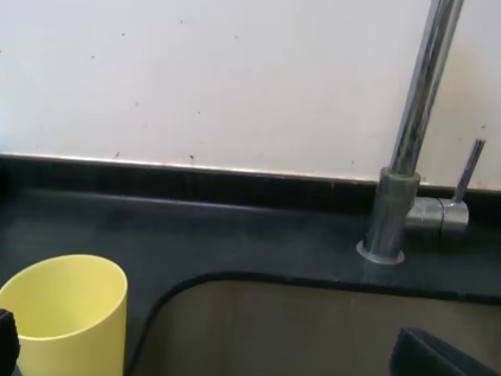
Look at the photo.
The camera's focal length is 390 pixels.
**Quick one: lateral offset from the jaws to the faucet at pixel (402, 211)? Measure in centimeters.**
right: 18.1

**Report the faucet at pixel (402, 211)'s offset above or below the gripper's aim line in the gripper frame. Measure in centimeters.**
down: 10.3

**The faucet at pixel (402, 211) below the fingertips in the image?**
no

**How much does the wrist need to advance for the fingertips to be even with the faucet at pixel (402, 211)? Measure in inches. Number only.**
9.8

